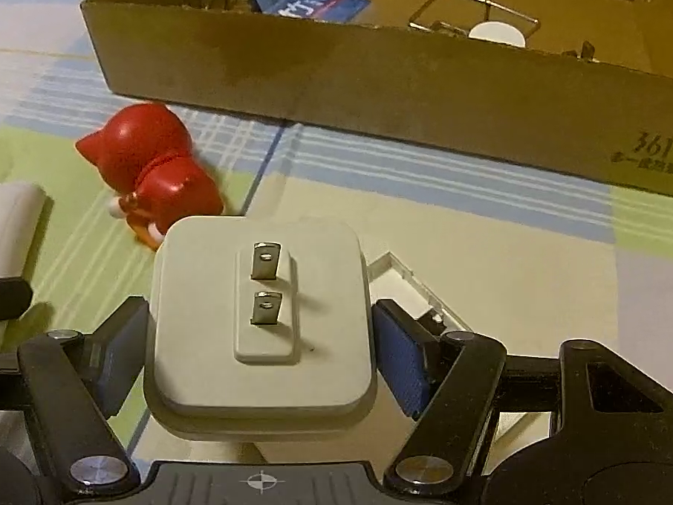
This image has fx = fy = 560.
Input: Which way would a fan aimed from the square white plug adapter near column 260, row 344 at the toy near column 140, row 153 push the air, left or right as seen by the camera?
(A) left
(B) right
Output: A
Input: Rebuilding this photo as paper cutout layers, should the square white plug adapter near column 260, row 344 be placed in front of the toy near column 140, row 153?
(A) yes
(B) no
Output: A
Input: Should the operator aim the camera further left or right to push the box near column 639, row 116 out of the frame sooner?
(A) left
(B) right
Output: A
Input: In a mirrored, selfie-style preview of this shot, which way from the square white plug adapter near column 260, row 344 is the toy near column 140, row 153: right or left?
(A) left
(B) right
Output: B
Input: To blur out the part of the box near column 639, row 116 for privacy, which half of the image should I blur, right or left?
(A) right
(B) left
Output: A
Input: Suppose a depth-based mist overlay is applied to the picture. Which of the square white plug adapter near column 260, row 344 or the toy near column 140, row 153 would be hidden less by the mist?
(A) the square white plug adapter
(B) the toy
Output: A
